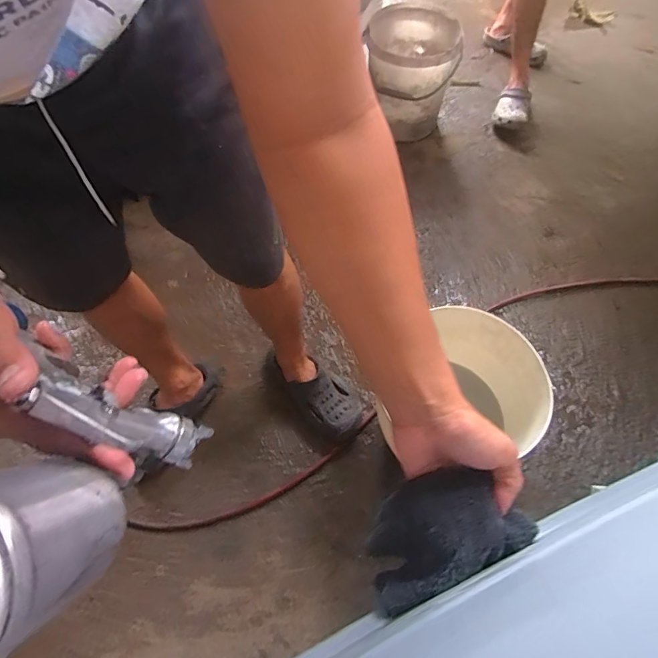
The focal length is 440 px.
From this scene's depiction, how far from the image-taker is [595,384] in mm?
1128

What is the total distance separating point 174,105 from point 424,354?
37.0 cm

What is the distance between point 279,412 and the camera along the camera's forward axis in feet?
3.579

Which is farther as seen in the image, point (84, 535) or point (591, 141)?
point (591, 141)

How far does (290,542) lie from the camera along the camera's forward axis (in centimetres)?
93.8

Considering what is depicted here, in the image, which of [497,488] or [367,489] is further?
[367,489]

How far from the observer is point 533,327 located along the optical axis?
1.198 metres

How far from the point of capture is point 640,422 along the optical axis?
42.10 inches

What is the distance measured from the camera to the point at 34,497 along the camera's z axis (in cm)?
19.2

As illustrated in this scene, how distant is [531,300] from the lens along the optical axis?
1.238 m

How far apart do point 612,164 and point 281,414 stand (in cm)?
139.8

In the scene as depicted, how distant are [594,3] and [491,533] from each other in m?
2.492

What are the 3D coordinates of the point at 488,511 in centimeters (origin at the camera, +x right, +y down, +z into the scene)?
(13.6, 15.5, 37.6)

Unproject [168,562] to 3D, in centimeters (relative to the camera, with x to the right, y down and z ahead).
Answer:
(-33.9, 49.2, 93.4)

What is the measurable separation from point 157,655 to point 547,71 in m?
2.314

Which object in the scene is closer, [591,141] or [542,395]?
[542,395]

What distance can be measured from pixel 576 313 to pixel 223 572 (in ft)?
3.611

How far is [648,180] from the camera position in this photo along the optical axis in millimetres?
1435

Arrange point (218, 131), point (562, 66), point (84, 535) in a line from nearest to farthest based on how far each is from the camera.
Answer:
point (84, 535)
point (218, 131)
point (562, 66)

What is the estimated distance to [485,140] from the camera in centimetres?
157.5

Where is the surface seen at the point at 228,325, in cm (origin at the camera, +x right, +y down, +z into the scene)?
(-27.7, -0.8, 121.6)

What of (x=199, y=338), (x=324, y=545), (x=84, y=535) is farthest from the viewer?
(x=199, y=338)

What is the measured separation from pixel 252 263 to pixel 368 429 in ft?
1.842
